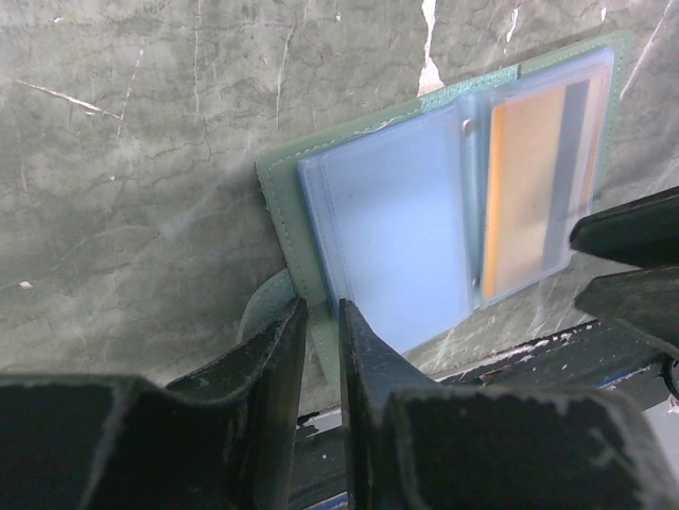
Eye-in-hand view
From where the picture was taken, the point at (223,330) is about 14.5cm away.
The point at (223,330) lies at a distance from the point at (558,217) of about 15.3cm.
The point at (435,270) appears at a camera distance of 16.7cm.
